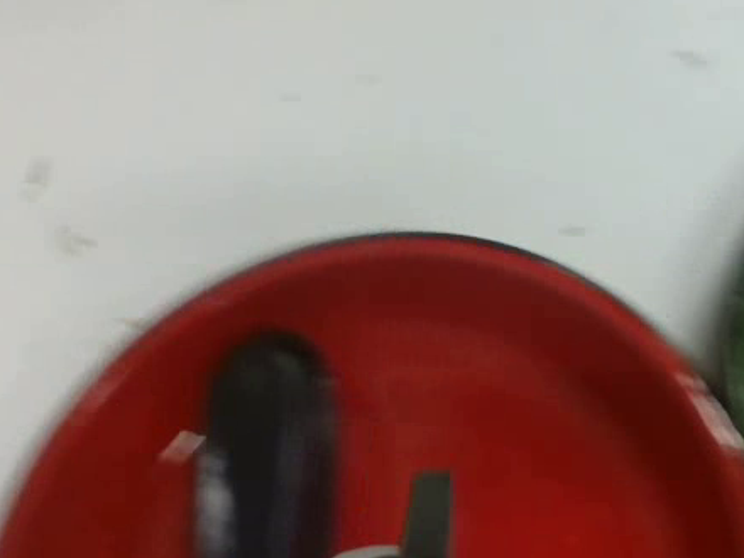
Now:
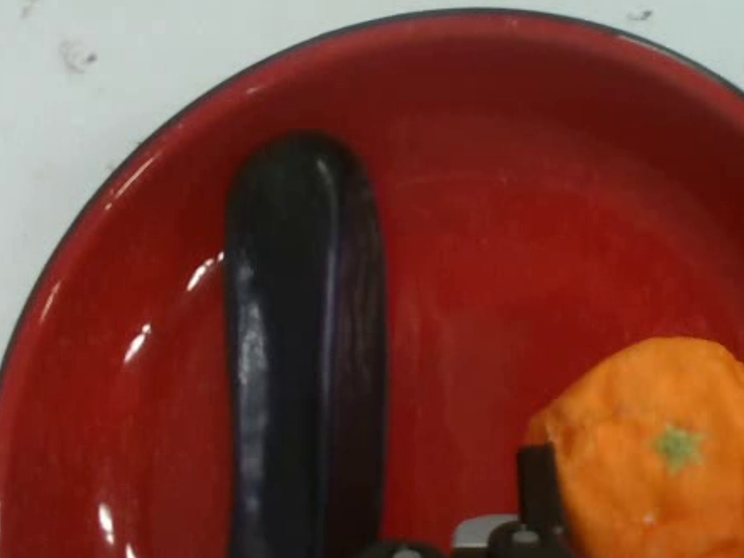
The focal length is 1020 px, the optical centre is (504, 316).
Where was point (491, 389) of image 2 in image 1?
hidden
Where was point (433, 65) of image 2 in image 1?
[387, 275]
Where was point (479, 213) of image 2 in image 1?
[422, 395]
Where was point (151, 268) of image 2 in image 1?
[138, 439]
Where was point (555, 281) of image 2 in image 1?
[485, 457]
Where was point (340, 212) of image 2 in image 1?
[304, 403]
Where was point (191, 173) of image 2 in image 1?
[177, 361]
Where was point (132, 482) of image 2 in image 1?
out of view
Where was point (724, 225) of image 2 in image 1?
[624, 418]
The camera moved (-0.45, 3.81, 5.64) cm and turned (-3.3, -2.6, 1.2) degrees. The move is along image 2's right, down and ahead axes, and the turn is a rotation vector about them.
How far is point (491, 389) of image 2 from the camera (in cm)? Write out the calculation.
Match in image 1: hidden, so can't triangulate
Estimated depth ≈ 28.8 cm
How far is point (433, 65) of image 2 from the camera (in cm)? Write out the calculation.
Match in image 1: (387, 275)
Lens distortion: small
With the camera's turn undone = (387, 275) rotated by (3.3, 2.6, -1.2) degrees = (432, 218)
Disparity in y = 218 - 65 = 153 px
Pixels from centre = 218 - 316 = -98 px
Depth = (focal length * move down - pixels from centre * move ahead) / disparity = (1020 * 3.81 - (-98) * 5.64) / 153 = (3886.2 - (-552.72)) / 153 = 4438.92 / 153 = 29.0 cm
